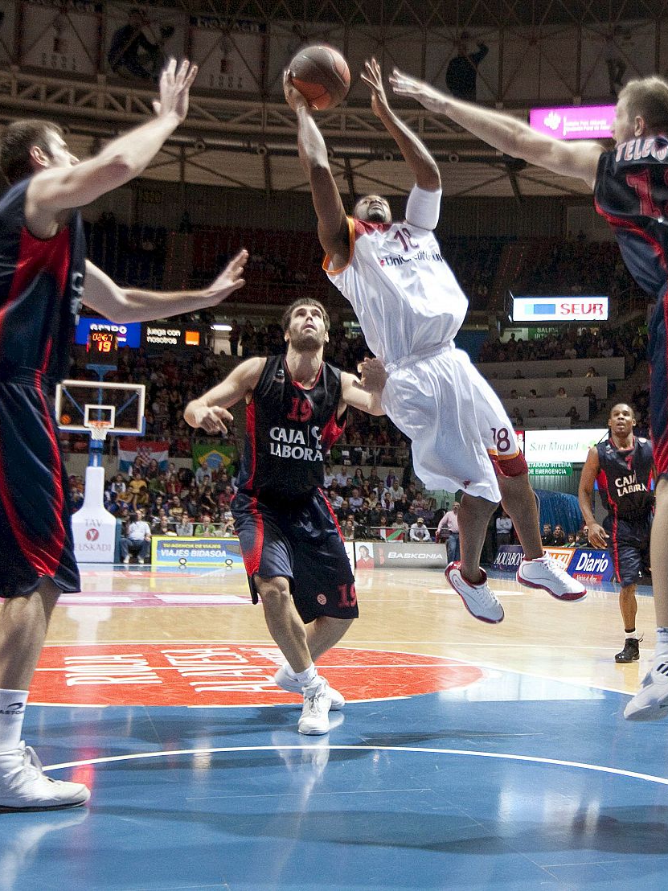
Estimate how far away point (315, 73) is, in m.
4.922
